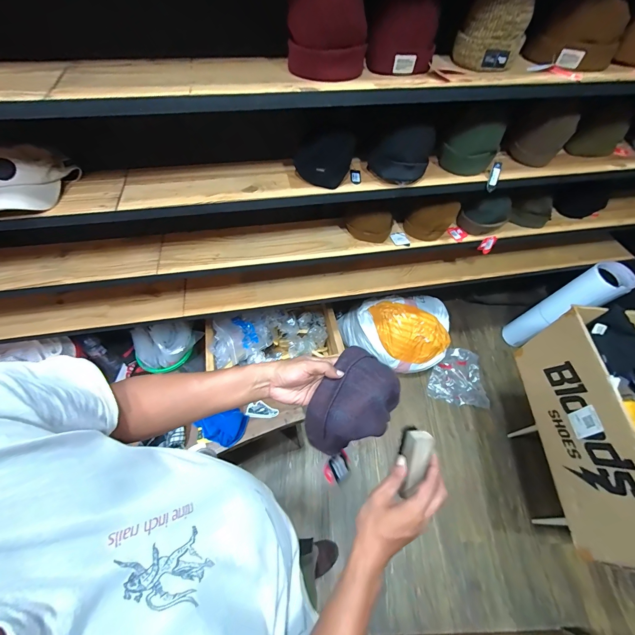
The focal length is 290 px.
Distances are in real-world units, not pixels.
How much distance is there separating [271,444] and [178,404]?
107.9 cm

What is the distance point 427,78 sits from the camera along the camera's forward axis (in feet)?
2.003

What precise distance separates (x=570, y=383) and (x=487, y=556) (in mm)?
820

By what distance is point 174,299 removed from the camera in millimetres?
1118

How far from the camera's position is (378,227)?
3.133 ft

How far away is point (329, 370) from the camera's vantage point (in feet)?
1.514

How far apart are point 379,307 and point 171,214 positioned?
38.41 inches

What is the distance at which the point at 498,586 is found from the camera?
1163 mm

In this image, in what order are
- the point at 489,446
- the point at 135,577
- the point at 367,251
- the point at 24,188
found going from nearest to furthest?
1. the point at 135,577
2. the point at 24,188
3. the point at 367,251
4. the point at 489,446

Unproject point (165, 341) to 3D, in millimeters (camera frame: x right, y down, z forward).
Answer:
(-683, 110, 1317)

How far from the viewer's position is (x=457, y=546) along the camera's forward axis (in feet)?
4.018

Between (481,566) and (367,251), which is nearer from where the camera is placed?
(367,251)

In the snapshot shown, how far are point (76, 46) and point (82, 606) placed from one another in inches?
46.05

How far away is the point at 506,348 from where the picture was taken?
1802 millimetres

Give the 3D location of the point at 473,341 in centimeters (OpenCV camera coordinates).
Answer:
(92.5, 14.0, 173.4)

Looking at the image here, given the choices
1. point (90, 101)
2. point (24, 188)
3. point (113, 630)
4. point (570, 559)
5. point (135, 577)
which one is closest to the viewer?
point (113, 630)

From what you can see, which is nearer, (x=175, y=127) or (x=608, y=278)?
(x=175, y=127)

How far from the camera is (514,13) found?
1.879 ft

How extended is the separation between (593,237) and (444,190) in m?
0.955

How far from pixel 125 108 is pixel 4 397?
53.8 cm

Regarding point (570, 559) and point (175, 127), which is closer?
point (175, 127)

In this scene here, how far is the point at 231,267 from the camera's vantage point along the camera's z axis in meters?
0.921

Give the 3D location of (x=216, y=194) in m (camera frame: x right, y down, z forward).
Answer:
(-0.249, -0.305, 0.725)
